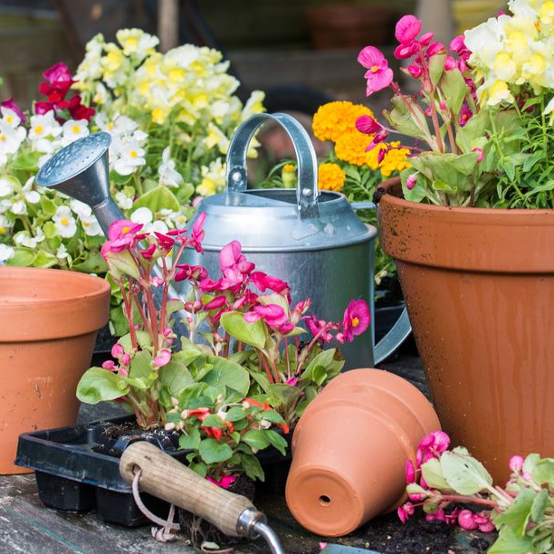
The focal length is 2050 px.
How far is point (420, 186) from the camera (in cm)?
175.6
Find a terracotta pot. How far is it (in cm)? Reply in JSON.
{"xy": [552, 322], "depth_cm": 168.7}
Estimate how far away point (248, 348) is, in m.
1.766
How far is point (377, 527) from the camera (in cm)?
167.7
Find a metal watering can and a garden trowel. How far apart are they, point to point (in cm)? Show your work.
Metal watering can: at (262, 227), depth ~ 185.7 cm
Garden trowel: at (255, 525), depth ~ 157.9 cm
Offset in the image plane ~ 23.5 cm
Depth offset = 185.7 - 157.9 = 27.8 cm
Distance = sqrt(offset in the image plane**2 + depth offset**2) = sqrt(23.5**2 + 27.8**2) = 36.4 cm
